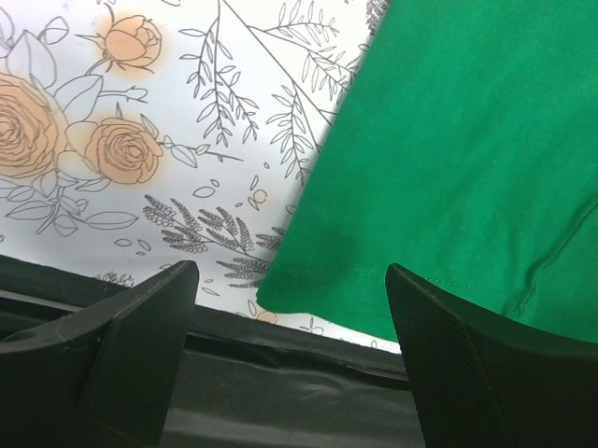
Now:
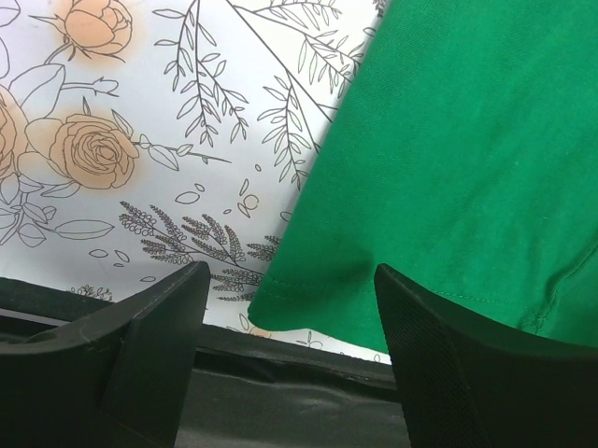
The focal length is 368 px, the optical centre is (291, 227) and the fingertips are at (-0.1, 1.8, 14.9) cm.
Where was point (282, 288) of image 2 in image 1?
[288, 273]
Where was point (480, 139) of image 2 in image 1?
[462, 140]
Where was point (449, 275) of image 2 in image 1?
[438, 264]
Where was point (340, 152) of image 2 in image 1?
[339, 151]
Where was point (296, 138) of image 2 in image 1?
[300, 139]
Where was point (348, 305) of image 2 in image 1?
[347, 291]
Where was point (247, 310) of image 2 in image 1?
[255, 295]
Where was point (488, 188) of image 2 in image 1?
[470, 184]
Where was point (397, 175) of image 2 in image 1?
[389, 171]
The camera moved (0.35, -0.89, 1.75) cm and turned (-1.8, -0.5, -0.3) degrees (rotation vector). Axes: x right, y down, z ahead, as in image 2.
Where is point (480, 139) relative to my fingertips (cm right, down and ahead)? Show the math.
In image 1: (462, 140)
Lens distortion: small
Without the rotation = (462, 140) rotated by (1.8, 0.5, 0.3) degrees = (468, 128)
Shift in x = 468 − 480 = -12 px
Pixels from centre = 468 − 291 = 177 px
Depth = (focal length × move right − pixels from centre × move ahead) / shift = (368 × 0.35 − 177 × 1.75) / (-12) = (128.8 − 309.75) / (-12) = -180.95 / (-12) = 15.1 cm
Right of the camera ≈ 7.9 cm
Down from the camera ≈ -3.7 cm
Offset = (right, down, depth) − fingertips = (7.9, -3.7, 15.1) − (-0.1, 1.8, 14.9) = (8.0, -5.5, 0.2) cm
Between the fingers? no
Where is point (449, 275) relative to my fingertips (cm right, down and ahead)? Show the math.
In image 1: (438, 264)
Lens distortion: small
Without the rotation = (438, 264) rotated by (1.8, 0.5, 0.3) degrees = (441, 253)
Shift in y = 253 − 275 = -22 px
Pixels from centre = 253 − 227 = 26 px
Depth = (focal length × move down − pixels from centre × move ahead) / shift = (368 × (-0.89) − 26 × 1.75) / (-22) = (-327.52 − 45.5) / (-22) = -373.02 / (-22) = 17.0 cm
Right of the camera = (x − centre x) × depth / focal length = (449 − 291) × 17.0 / 368 = 7.3 cm
Down from the camera = (y − centre y) × depth / focal length = (275 − 227) × 17.0 / 368 = 2.2 cm
Offset = (right, down, depth) − fingertips = (7.3, 2.2, 17.0) − (-0.1, 1.8, 14.9) = (7.4, 0.4, 2.1) cm
Between the fingers? no
